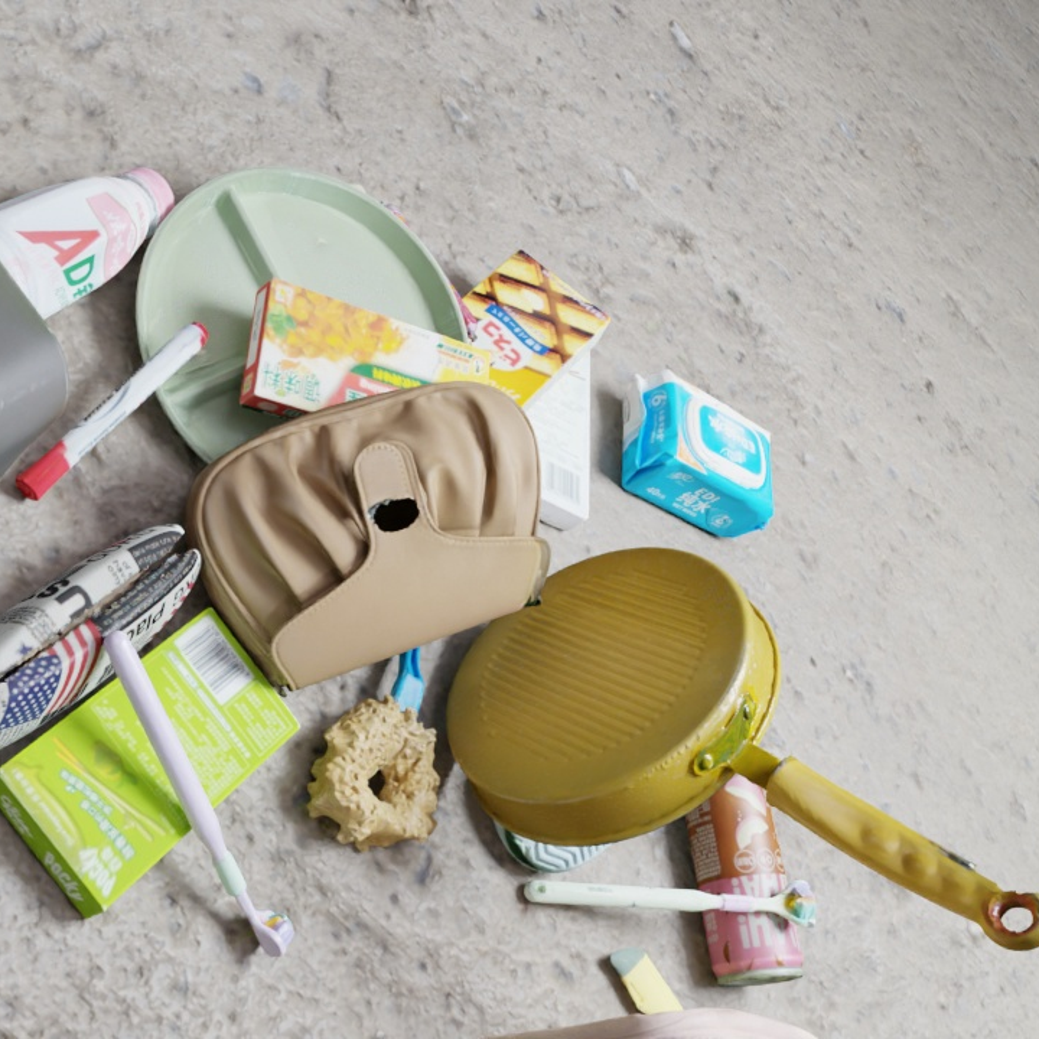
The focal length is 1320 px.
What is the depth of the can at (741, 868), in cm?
87.5
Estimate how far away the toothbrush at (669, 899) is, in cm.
81.4
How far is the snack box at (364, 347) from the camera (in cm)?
81.3
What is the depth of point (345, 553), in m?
0.695
